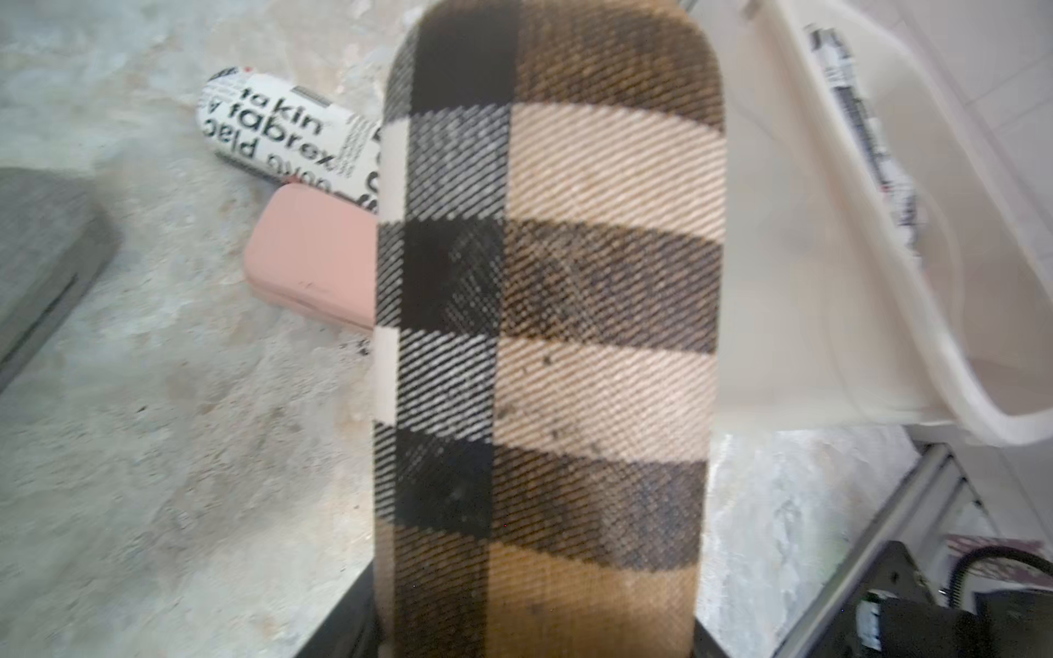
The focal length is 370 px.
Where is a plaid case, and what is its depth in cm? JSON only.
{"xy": [553, 152], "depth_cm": 5.3}
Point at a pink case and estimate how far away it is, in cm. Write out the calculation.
Pixel: (312, 243)
Opposite edges: (301, 312), (338, 199)
Size in the image = √((338 − 301)² + (312 − 199)²) = 119 px
True size ≈ 7.0 cm
Distance from the camera = focal length × true size / size in the image = 370 × 7.0 / 119 = 21.8 cm
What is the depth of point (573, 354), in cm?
5.4
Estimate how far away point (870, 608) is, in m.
0.33
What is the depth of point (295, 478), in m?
0.21
